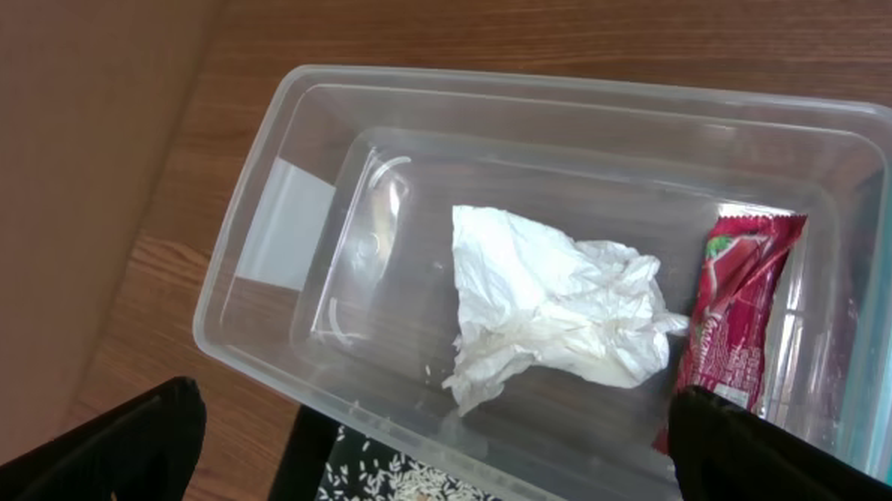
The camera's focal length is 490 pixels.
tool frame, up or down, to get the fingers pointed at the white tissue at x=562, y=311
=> down
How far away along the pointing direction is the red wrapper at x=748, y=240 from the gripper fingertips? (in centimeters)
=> 15.8
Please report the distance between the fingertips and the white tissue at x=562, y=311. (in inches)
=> 7.4
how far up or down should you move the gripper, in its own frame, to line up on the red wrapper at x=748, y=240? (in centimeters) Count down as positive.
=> 4.4
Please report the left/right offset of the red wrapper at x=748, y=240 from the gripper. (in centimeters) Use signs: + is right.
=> 16.4
